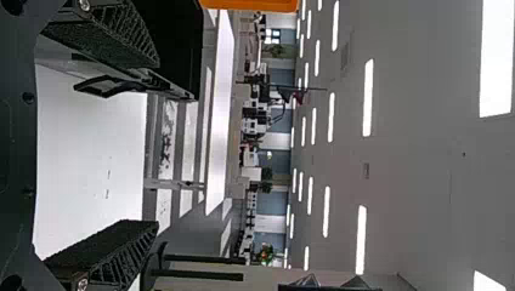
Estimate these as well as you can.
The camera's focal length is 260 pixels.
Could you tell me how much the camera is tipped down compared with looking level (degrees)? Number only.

1

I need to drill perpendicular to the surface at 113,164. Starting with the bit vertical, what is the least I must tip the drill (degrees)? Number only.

0

